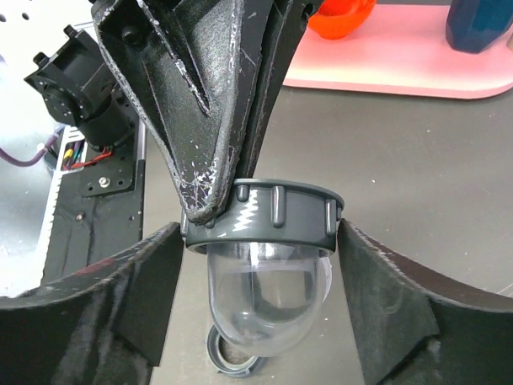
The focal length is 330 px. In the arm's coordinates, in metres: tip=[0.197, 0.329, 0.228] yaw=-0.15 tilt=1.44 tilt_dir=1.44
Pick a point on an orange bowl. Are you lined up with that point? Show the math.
Orange bowl: at (349, 3)
Spot straight below the gripper: (261, 230)
Gap right in the image ≈ 0.109 m
Gap up in the image ≈ 0.413 m
Image right, in the arm's axes = (cos(yaw), sin(yaw)) = (cos(-0.15), sin(-0.15)) = (0.989, -0.149)
Image up, in the arm's axes = (-sin(yaw), cos(yaw)) = (0.149, 0.989)
Move = gap right * image right + gap up * image up = 0.109 * (0.989, -0.149) + 0.413 * (0.149, 0.989) = (0.169, 0.392) m
Goal = tip + move = (0.197, 0.329) + (0.169, 0.392) = (0.366, 0.721) m
Distance to move = sqrt(0.169^2 + 0.392^2) = 0.427 m
Lined up (within 0.02 m)? 0.427 >= 0.02, so no
